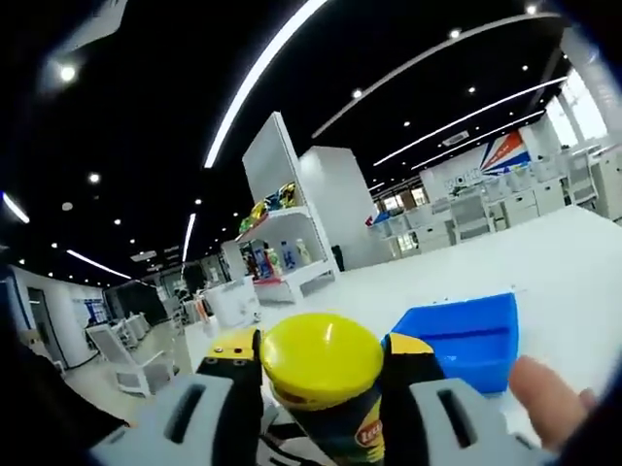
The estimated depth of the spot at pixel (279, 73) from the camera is 71 inches.
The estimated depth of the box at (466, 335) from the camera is 11 inches.
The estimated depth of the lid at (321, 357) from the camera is 3 inches.
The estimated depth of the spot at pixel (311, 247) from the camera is 54 inches.
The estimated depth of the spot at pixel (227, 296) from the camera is 40 inches.
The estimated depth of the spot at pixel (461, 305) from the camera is 12 inches.
